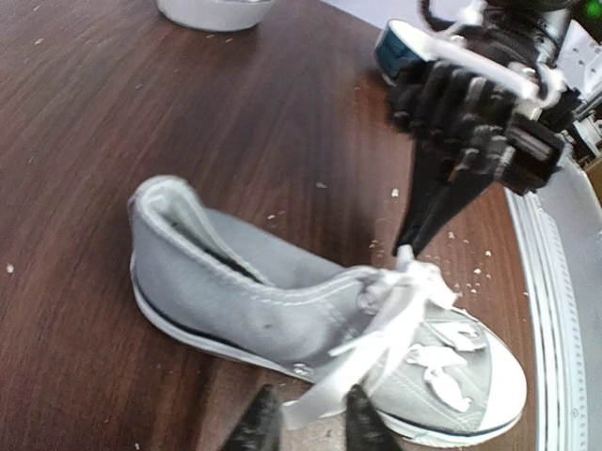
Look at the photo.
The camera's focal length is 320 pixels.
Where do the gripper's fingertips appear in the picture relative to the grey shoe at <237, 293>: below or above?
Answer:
The gripper's fingertips appear below the grey shoe at <237, 293> in the picture.
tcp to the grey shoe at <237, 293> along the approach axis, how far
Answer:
0.024 metres from the fingertips.
